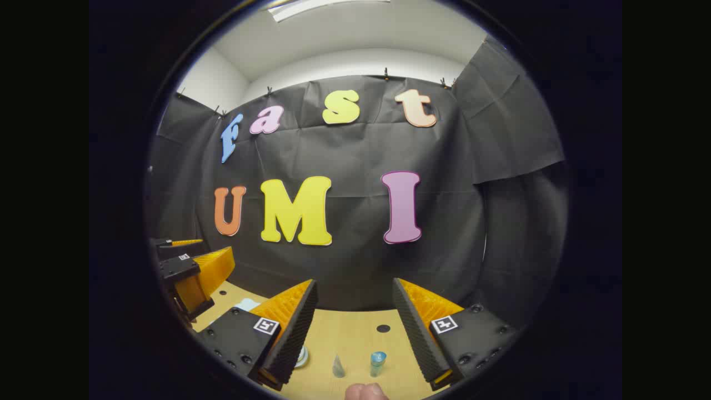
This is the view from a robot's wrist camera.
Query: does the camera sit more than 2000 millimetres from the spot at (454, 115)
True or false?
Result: false
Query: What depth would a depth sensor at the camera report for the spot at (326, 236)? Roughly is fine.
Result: 785 millimetres
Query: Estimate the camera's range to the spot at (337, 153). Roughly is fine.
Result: 792 millimetres
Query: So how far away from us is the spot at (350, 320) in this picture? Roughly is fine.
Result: 721 millimetres
